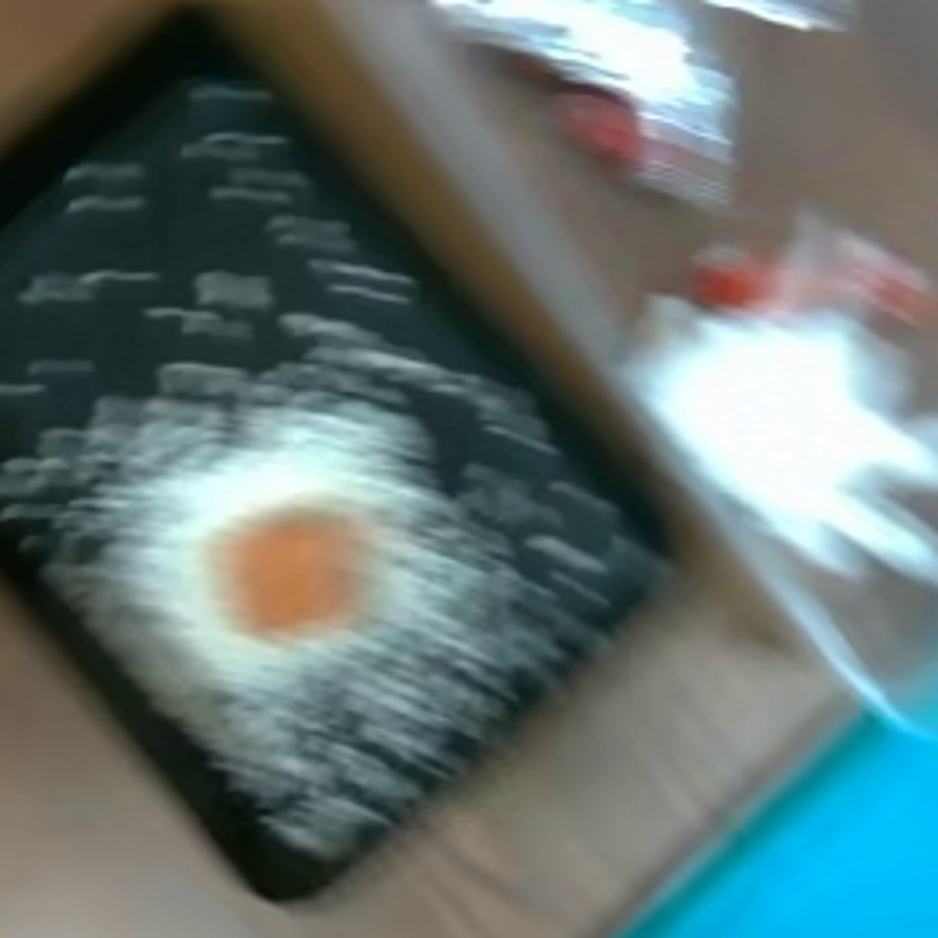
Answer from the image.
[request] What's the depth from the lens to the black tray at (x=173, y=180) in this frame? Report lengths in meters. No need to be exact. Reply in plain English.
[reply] It's about 0.42 m away.
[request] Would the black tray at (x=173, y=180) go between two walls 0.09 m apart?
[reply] no
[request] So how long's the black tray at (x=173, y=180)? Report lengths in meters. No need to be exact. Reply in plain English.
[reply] Around 0.28 m, longest side.
